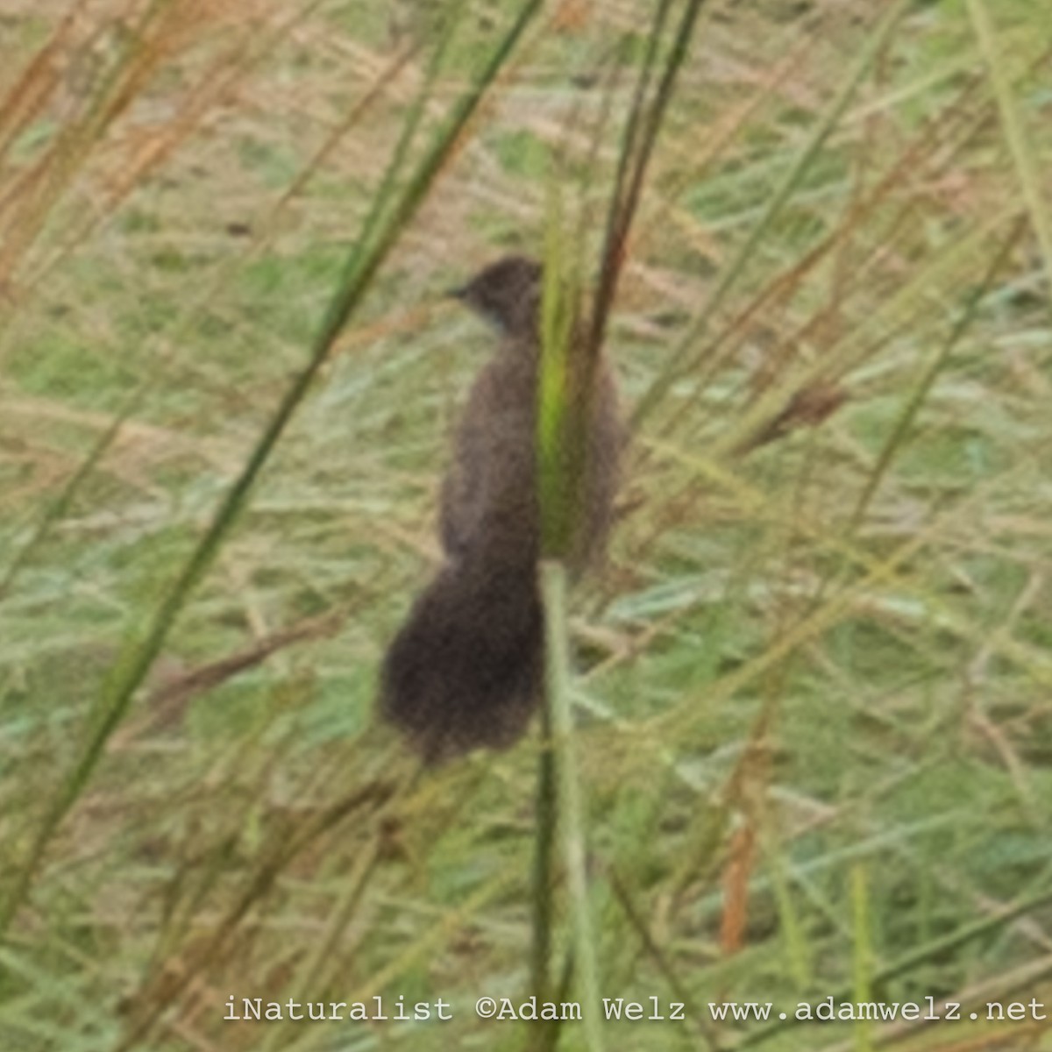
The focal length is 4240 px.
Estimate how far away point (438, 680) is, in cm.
124.7
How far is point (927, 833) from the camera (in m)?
1.76
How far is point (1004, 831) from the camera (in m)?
1.79
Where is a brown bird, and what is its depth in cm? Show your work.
Pixel: (494, 542)
Endpoints: (451, 757), (540, 268)
Apparent span = √((540 - 451)² + (757 - 268)²) = 497 px
Real span ≈ 14.5 cm
Depth = focal length × real span / apparent span = 4240 × 14.5 / 497 = 123.7 cm
